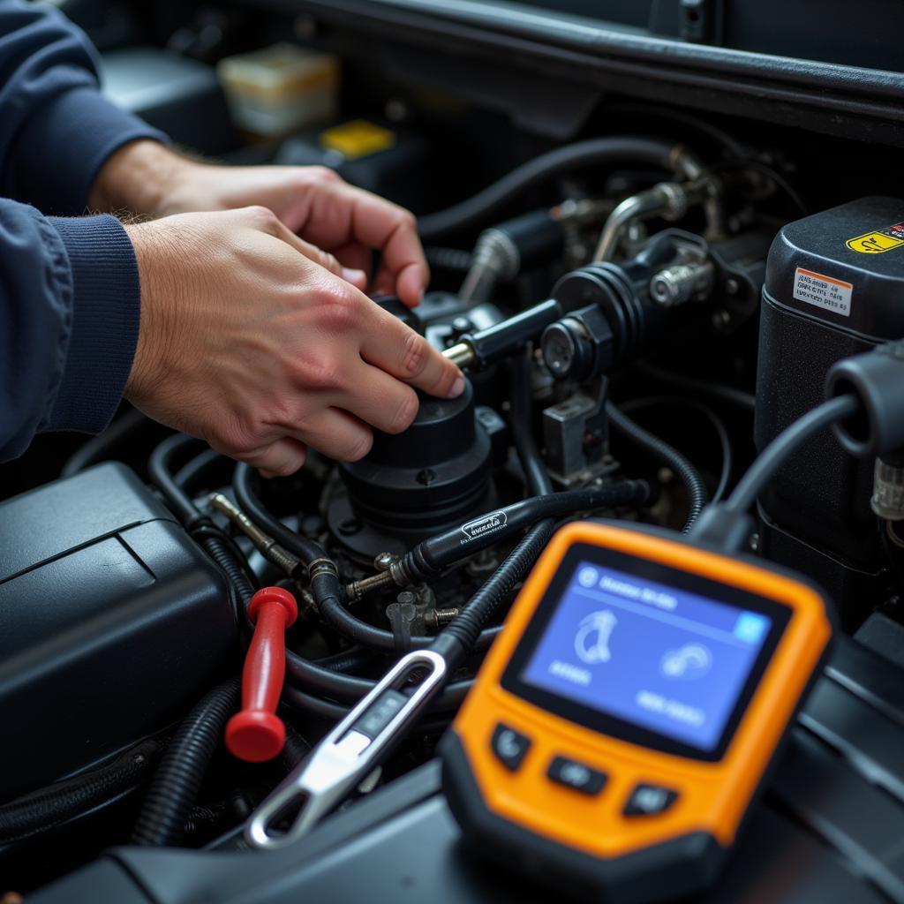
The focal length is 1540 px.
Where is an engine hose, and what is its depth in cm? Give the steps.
Pixel: (548, 171)
Opposite edges: (420, 222), (673, 141)
Size in pixels = sqrt((673 - 420)^2 + (222 - 141)^2) = 266 px
Physical size: about 18.3 cm
Depth = focal length * physical size / size in pixels = 1540 * 18.3 / 266 = 105.9 cm
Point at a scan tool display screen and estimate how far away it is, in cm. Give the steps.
Pixel: (646, 652)
Opposite edges: (527, 636), (763, 666)
Size in pixels = sqrt((763 - 527)^2 + (666 - 636)^2) = 238 px
Physical size: about 9.2 cm
Depth = focal length * physical size / size in pixels = 1540 * 9.2 / 238 = 59.5 cm
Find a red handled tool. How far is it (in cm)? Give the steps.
Pixel: (262, 679)
Opposite edges: (252, 762), (276, 587)
Size in pixels = sqrt((276 - 252)^2 + (762 - 587)^2) = 177 px
Physical size: about 8.3 cm
Depth = focal length * physical size / size in pixels = 1540 * 8.3 / 177 = 72.2 cm
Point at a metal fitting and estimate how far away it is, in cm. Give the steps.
Pixel: (255, 534)
Opposite edges: (211, 493), (296, 571)
Size in pixels = sqrt((296 - 211)^2 + (571 - 493)^2) = 115 px
Physical size: about 6.3 cm
Depth = focal length * physical size / size in pixels = 1540 * 6.3 / 115 = 84.4 cm
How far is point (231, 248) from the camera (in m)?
0.811
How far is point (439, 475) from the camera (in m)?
0.823
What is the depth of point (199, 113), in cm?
140.2
